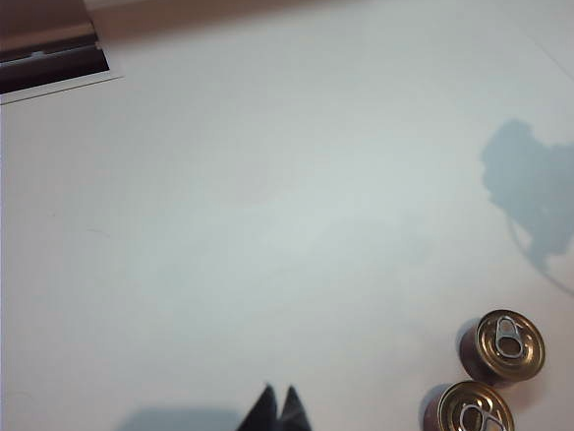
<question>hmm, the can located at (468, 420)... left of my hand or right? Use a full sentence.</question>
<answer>From the hand's current position, the can located at (468, 420) is to the right.</answer>
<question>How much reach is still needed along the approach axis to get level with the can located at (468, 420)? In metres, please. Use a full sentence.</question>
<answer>In the gripper's forward direction, the gap from the tips to the can located at (468, 420) measures 0.141 m.</answer>
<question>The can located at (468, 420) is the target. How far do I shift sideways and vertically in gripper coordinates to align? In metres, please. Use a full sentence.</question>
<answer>The in-plane displacement from the gripper axis to the can located at (468, 420) amounts to 0.108 m to the right and 0.188 m down.</answer>
